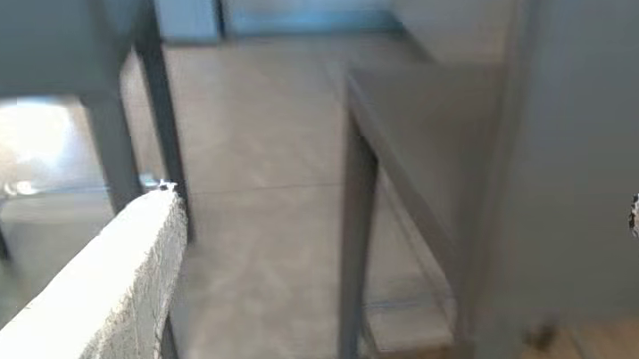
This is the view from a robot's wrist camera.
Checking the spot at pixel 293,65 against the spot at pixel 54,72, the farther from the camera turns out to be the spot at pixel 293,65.
The range from the camera to the spot at pixel 67,204 is 1.5 m.
Subtracting the depth of the spot at pixel 198,181 from that of the spot at pixel 292,16 gives 1.0 m.
Looking at the spot at pixel 407,315 and the spot at pixel 621,106, the camera sits closer to the spot at pixel 621,106.
The real-world distance between the spot at pixel 621,106 and the spot at pixel 292,16 is approximately 2.3 m.
